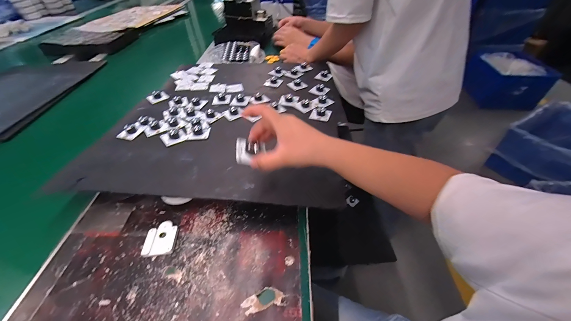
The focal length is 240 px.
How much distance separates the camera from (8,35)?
122.4cm

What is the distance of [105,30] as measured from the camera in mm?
1047

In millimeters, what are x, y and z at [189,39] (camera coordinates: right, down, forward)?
(-840, -1066, 2112)

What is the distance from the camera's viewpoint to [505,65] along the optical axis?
2034mm

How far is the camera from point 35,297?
32.1 centimetres

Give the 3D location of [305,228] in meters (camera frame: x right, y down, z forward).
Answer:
(0.033, 0.109, 0.389)

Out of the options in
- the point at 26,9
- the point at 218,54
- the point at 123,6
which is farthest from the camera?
the point at 123,6

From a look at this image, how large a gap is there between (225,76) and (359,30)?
416 mm

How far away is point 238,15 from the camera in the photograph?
1.01 m

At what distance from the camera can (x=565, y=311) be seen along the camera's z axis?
15.7cm

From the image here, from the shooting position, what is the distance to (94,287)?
32.9 centimetres

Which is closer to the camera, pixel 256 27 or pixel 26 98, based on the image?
pixel 26 98

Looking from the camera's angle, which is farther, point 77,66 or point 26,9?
point 26,9

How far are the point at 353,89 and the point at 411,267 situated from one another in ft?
2.37

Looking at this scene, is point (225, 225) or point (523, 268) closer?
point (523, 268)

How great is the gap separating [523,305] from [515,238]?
4.9cm

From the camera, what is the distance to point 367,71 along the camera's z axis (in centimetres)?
71.1

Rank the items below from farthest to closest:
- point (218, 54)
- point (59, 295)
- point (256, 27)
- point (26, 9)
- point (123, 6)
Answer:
point (123, 6) → point (26, 9) → point (256, 27) → point (218, 54) → point (59, 295)

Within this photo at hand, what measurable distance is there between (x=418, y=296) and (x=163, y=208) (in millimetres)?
924

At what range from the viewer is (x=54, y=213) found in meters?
0.75

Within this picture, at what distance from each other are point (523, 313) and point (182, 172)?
1.407 ft

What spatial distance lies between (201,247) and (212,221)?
1.82 inches

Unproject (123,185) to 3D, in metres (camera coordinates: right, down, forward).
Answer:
(-0.260, 0.040, 0.387)
